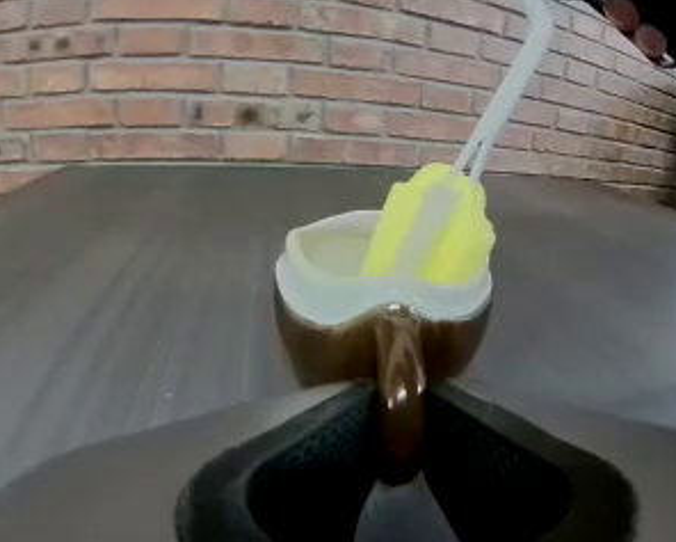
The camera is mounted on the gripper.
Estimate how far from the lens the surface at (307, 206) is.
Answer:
About 407 mm.
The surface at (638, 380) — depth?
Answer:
About 152 mm.
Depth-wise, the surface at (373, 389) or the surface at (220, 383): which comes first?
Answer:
The surface at (373, 389).
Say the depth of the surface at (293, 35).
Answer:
About 509 mm.
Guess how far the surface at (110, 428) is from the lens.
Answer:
About 135 mm.
